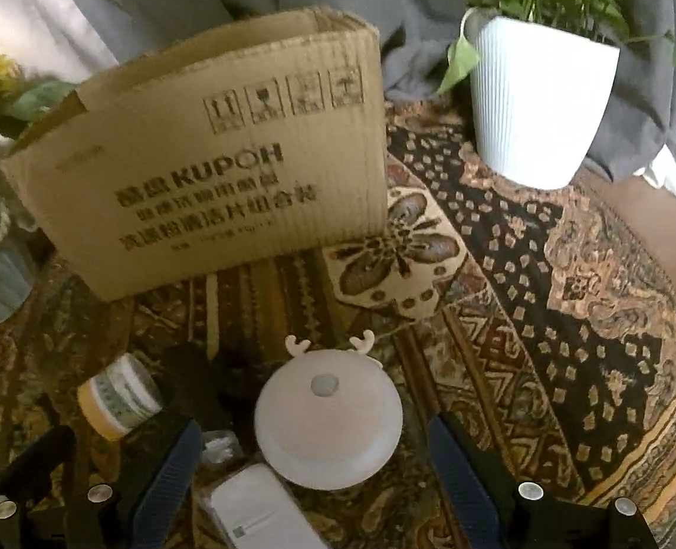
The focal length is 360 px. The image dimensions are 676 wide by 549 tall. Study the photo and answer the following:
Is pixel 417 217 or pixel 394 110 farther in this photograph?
pixel 394 110

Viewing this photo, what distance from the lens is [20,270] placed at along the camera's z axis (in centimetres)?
27.0

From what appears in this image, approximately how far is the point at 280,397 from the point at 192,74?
16.5 cm

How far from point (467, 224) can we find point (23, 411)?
1.270 ft

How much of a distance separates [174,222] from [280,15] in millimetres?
199

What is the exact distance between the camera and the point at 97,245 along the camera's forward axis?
0.680ft

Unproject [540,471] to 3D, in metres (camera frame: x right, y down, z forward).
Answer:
(0.108, 0.097, 0.146)

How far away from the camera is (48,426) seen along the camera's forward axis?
0.184 m

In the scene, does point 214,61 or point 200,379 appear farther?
point 200,379

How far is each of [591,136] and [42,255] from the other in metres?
0.585

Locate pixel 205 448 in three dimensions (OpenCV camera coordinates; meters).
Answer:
(-0.062, 0.081, 0.149)

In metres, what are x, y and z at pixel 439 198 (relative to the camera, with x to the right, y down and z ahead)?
(0.085, -0.065, 0.295)

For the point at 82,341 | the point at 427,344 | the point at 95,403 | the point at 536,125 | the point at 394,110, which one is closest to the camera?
the point at 95,403

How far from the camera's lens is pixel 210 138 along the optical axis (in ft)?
0.588

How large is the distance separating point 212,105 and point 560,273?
0.250 meters

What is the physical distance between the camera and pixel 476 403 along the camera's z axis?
178 millimetres

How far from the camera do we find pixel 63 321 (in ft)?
0.818

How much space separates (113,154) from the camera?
0.167 metres

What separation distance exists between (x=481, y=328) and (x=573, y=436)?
0.286 feet

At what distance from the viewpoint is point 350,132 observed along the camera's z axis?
19.6 cm

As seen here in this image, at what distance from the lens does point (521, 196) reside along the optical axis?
0.958 ft

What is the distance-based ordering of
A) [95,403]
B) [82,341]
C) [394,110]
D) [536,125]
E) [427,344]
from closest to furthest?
[95,403]
[427,344]
[82,341]
[536,125]
[394,110]
